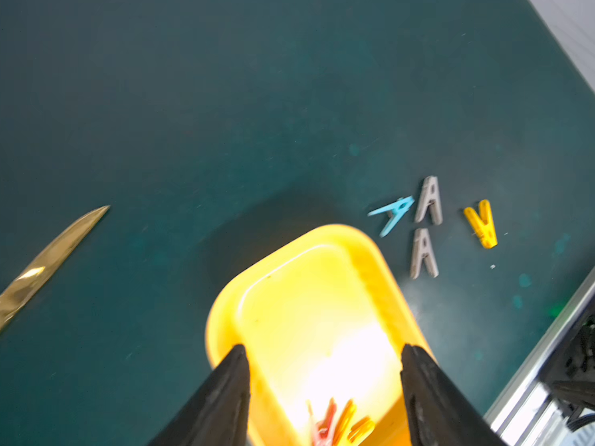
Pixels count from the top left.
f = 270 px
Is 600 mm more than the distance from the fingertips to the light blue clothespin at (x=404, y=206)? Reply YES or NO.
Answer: YES
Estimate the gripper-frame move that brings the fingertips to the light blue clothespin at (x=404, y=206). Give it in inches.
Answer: right by 3.5, down by 2.1 and forward by 9.1
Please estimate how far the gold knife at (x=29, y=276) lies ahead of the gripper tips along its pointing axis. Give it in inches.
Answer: 5.1
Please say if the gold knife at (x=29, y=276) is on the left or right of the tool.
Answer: left
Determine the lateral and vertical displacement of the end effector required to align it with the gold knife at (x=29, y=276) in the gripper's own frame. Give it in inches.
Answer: left by 10.7 and down by 2.8
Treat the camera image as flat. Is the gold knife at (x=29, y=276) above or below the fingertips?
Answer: above
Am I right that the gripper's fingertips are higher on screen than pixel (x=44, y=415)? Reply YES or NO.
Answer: YES
